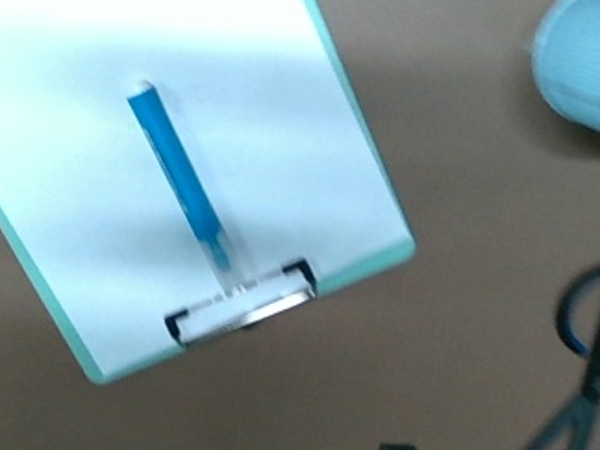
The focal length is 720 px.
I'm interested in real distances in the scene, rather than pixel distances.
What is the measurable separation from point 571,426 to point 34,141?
1.268ft

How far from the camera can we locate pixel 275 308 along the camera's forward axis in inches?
17.24

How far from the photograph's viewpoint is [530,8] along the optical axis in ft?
1.322

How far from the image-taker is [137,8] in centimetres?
38.2

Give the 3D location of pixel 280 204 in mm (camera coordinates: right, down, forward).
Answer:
(-12, -12, 425)

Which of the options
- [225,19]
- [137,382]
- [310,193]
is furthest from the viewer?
[137,382]

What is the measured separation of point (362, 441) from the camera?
19.07 inches

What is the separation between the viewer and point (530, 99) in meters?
0.420

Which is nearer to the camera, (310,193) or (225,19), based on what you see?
(225,19)

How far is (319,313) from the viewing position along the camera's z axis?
0.452 m

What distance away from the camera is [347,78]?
40.6cm

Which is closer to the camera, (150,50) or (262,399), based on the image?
(150,50)

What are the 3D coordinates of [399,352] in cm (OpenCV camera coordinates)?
(6.1, 8.0, 46.5)

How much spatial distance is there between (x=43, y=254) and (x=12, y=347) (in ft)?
0.225

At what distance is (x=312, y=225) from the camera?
0.430 m

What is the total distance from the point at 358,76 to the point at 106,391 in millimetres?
253

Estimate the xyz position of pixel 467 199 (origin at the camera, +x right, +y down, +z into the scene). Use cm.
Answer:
(9.8, -1.6, 43.6)

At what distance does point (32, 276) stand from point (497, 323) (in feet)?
0.950

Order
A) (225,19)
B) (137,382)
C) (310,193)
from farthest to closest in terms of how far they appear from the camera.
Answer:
(137,382) → (310,193) → (225,19)

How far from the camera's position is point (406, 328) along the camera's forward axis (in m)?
0.460

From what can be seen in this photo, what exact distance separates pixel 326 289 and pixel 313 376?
0.201 feet

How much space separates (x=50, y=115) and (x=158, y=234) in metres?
0.093
